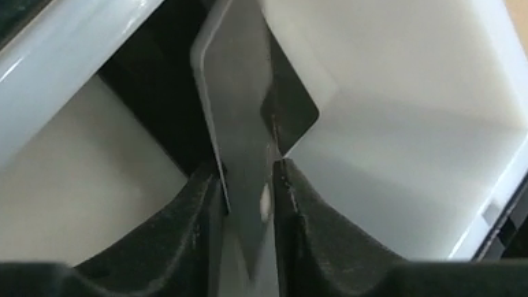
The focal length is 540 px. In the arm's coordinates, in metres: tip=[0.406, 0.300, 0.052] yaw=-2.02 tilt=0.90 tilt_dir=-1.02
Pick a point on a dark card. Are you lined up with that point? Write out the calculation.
Dark card: at (159, 95)
Where the gripper would land if it went straight down: (195, 146)
Gap right in the picture ≈ -0.012 m
Gap up in the picture ≈ 0.019 m
Picture right, in the arm's axes = (cos(yaw), sin(yaw)) = (cos(-2.02), sin(-2.02)) = (-0.434, -0.901)
Picture up, in the arm's axes = (-sin(yaw), cos(yaw)) = (0.901, -0.434)
Move = gap right · picture right + gap up · picture up = -0.012 · (-0.434, -0.901) + 0.019 · (0.901, -0.434) = (0.022, 0.003) m
New position = tip + move = (0.406, 0.300) + (0.022, 0.003) = (0.428, 0.303) m
Length of the move = √(0.022² + 0.003²) = 0.022 m
Lined up (within 0.02 m)? 0.022 ≥ 0.02, so no
